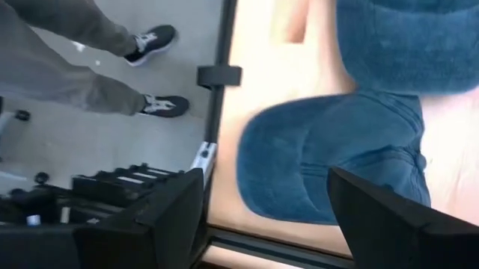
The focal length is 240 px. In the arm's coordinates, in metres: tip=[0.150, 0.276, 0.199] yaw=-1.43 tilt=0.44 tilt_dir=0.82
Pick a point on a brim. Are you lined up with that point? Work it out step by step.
Brim: at (308, 137)
Going straight down, the gripper lands at: (292, 149)
Offset right in the picture ≈ 0.017 m
Offset up in the picture ≈ 0.014 m
Picture right, in the arm's axes = (cos(yaw), sin(yaw)) = (cos(-1.43), sin(-1.43)) = (0.140, -0.990)
Picture up, in the arm's axes = (-sin(yaw), cos(yaw)) = (0.990, 0.140)
Move = offset right * picture right + offset up * picture up = 0.017 * (0.140, -0.990) + 0.014 * (0.990, 0.140) = (0.016, -0.015) m
Goal = tip + move = (0.150, 0.276) + (0.016, -0.015) = (0.166, 0.261) m
Distance to move = sqrt(0.016^2 + (-0.015)^2) = 0.022 m
Lined up (within 0.02 m)? 0.022 >= 0.02, so no
